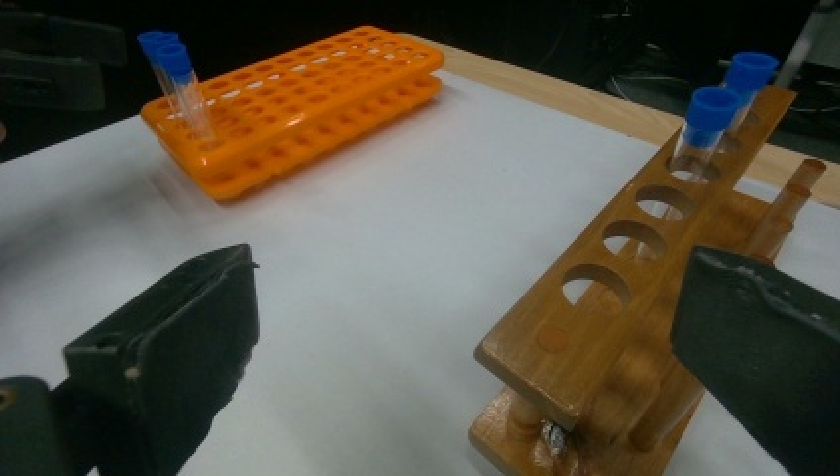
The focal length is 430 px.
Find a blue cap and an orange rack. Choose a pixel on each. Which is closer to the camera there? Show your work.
Blue cap: at (753, 64), depth ≈ 18.6 cm
Orange rack: at (302, 102), depth ≈ 34.0 cm
Compare the depths: 18.6 < 34.0
Answer: blue cap
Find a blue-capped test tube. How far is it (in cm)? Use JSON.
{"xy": [173, 56], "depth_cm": 25.0}
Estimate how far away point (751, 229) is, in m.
0.258
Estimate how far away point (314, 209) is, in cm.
32.0
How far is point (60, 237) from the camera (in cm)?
31.5
